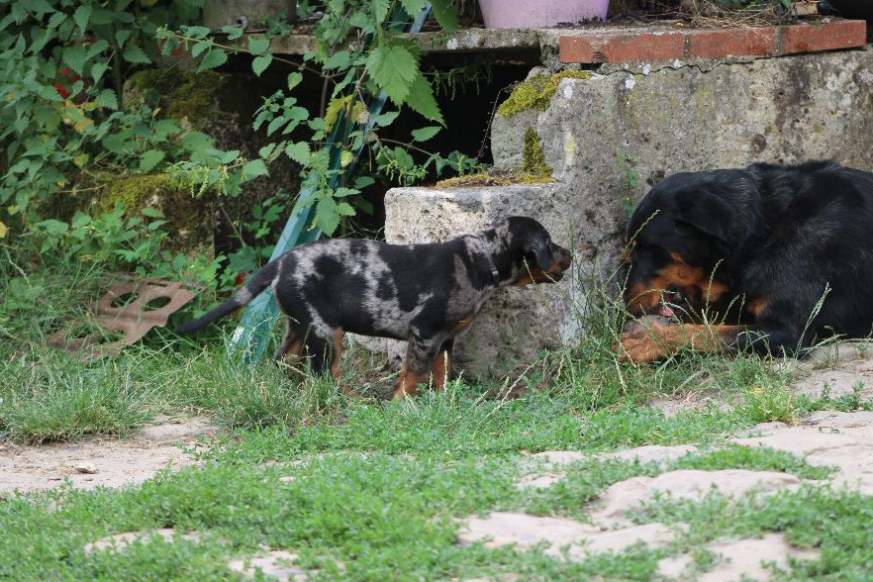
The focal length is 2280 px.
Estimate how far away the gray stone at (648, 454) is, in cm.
887.5
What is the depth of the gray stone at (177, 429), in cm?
1150.0
